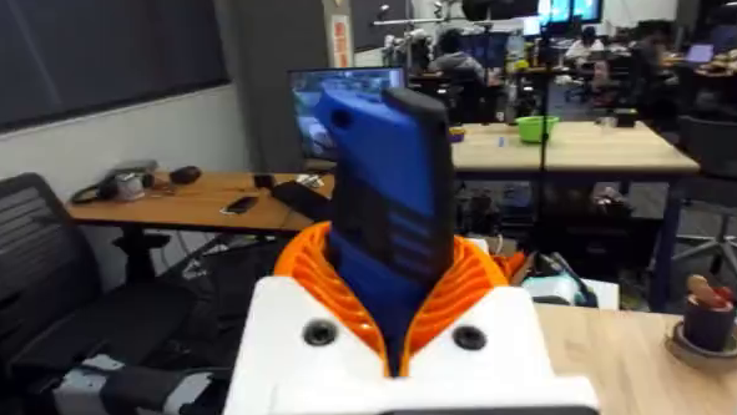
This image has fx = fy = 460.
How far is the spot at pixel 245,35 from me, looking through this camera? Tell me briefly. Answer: I'd say 3.0 meters.
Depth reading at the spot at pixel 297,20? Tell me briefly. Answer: 2.9 meters, roughly.
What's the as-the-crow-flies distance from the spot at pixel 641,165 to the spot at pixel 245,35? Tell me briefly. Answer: Close to 2.4 meters.
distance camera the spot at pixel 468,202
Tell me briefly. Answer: I'd say 3.0 meters.
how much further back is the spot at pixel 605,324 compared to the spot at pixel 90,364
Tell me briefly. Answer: Something like 0.3 meters.
